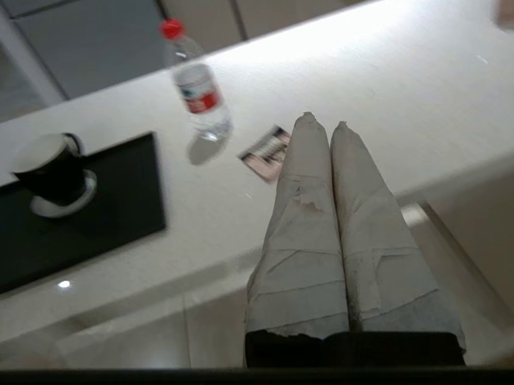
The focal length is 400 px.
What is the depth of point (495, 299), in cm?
124.5
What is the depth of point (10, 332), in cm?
49.8
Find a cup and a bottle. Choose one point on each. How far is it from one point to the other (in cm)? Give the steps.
Cup: at (46, 163), depth ≈ 57.5 cm
Bottle: at (209, 114), depth ≈ 67.2 cm
Difference across the image ≈ 23.5 cm
Depth difference = 67.2 − 57.5 = 9.7 cm
Total distance = √(difference across the image² + depth difference²) = √(23.5² + 9.7²) = 25.4 cm
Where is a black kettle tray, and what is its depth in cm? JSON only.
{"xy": [8, 246], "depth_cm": 60.6}
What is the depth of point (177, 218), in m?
0.583
